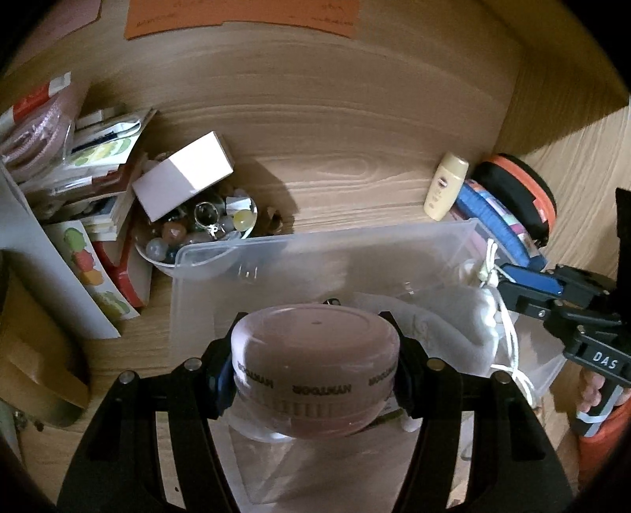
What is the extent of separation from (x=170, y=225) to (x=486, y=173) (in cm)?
40.9

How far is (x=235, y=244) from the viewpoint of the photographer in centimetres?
13.8

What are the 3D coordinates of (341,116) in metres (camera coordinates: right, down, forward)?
(0.027, -0.143, 0.221)

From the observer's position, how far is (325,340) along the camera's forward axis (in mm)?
69

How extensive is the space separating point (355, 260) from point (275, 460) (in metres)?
0.15

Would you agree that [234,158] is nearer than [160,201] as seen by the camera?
No

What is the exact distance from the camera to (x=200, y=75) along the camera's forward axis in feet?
0.48

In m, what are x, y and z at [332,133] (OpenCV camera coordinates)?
(0.018, -0.128, 0.233)

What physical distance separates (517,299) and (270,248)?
0.17 meters

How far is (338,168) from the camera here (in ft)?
0.87

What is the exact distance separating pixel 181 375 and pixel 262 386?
1.15 inches

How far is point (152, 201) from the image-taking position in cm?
14.0

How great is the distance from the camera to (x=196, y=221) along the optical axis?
0.16 meters

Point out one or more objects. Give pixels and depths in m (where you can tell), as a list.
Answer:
- clear plastic bin [221, 253]
- pink lidded jar [316, 355]: 0.060 m

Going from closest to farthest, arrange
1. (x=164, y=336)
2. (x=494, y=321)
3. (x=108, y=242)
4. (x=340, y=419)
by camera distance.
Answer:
(x=340, y=419)
(x=494, y=321)
(x=108, y=242)
(x=164, y=336)

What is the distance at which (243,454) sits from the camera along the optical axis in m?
0.11

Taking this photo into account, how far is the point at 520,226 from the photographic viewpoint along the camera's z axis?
0.24m
